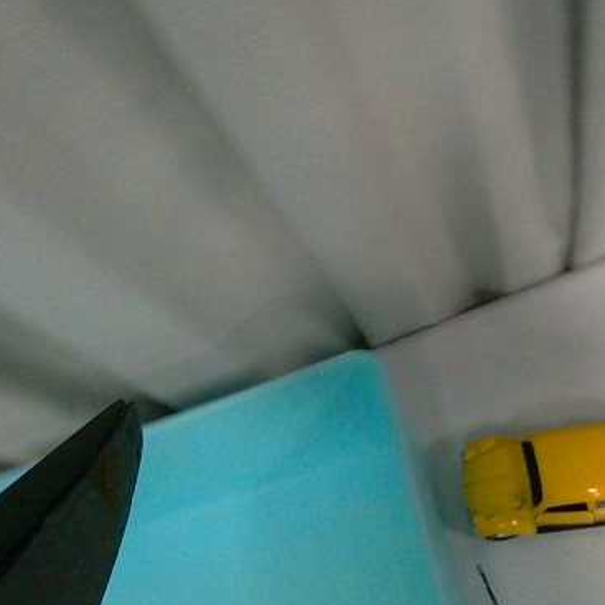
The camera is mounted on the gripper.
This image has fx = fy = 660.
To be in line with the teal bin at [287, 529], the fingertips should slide 35 mm left.
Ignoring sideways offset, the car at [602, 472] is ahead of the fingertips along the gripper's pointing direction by 129 mm.
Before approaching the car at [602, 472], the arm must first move 110 mm right and 155 mm down.
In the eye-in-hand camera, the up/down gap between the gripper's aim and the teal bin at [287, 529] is 239 mm down.
